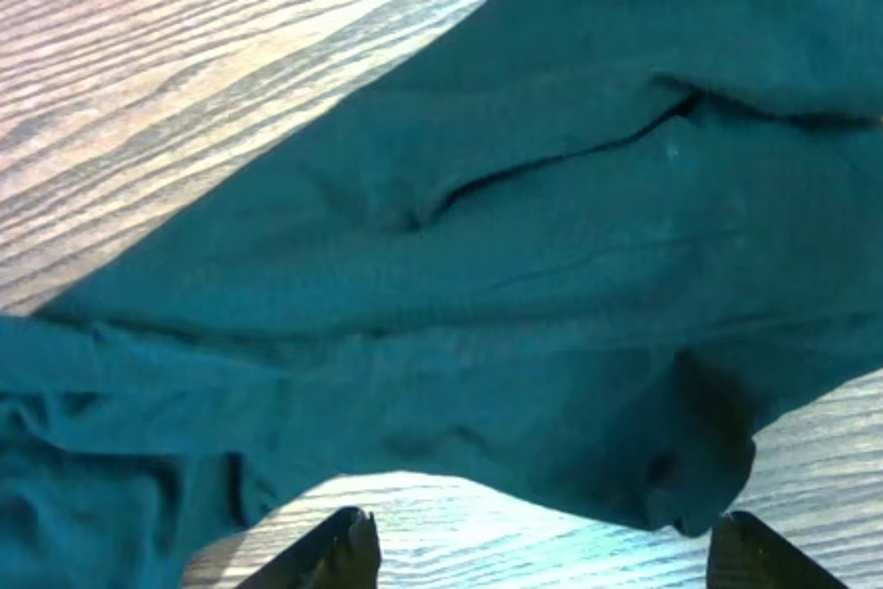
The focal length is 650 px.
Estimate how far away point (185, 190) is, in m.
0.243
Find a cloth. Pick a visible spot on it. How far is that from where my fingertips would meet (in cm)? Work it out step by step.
Where the fingertips would meet: pixel (539, 544), depth ≈ 9.5 cm
Cloth: pixel (601, 233), depth ≈ 19.7 cm
Forward = object depth - fingertip depth = 19.7 - 9.5 = 10.2 cm
Right of the fingertips ≈ 1.9 cm
Down from the fingertips ≈ -5.7 cm
Straight-line distance = sqrt(forward^2 + right^2 + down^2) = sqrt(10.2^2 + 1.9^2 + (-5.7)^2) = 11.8 cm
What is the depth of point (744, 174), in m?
0.191
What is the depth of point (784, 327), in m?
0.196
